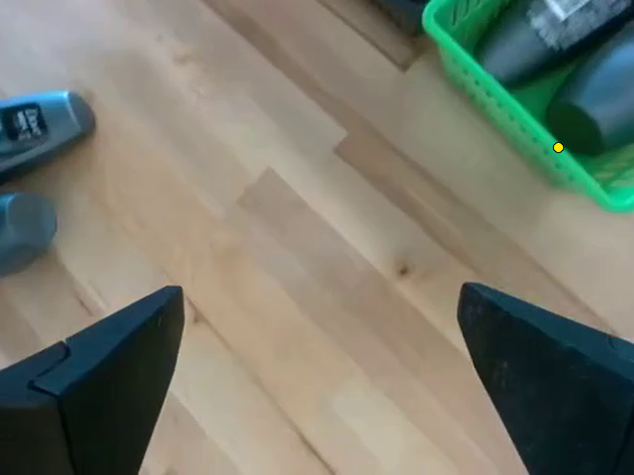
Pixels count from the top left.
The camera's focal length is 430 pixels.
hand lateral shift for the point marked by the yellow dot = right: 91 mm
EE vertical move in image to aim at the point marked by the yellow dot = up
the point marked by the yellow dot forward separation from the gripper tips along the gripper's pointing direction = 69 mm
